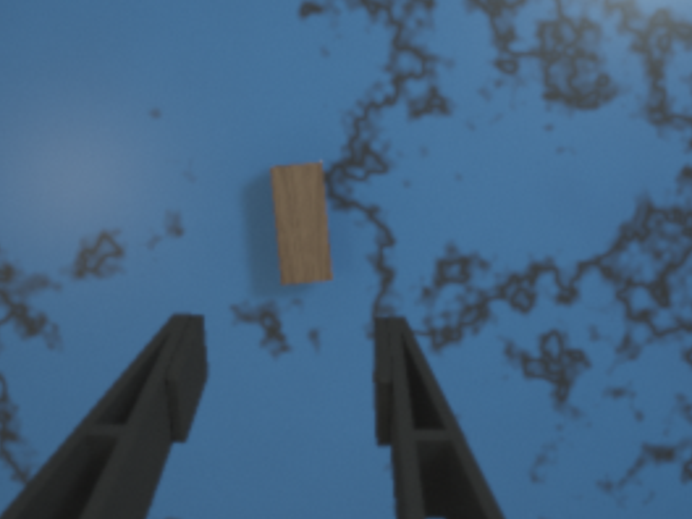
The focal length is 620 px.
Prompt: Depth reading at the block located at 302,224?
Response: roughly 310 millimeters

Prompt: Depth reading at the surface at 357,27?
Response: roughly 315 millimeters

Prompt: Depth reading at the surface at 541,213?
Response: roughly 337 millimeters

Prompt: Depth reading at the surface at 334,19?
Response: roughly 313 millimeters

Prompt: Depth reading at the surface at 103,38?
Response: roughly 310 millimeters

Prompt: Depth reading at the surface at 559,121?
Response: roughly 328 millimeters

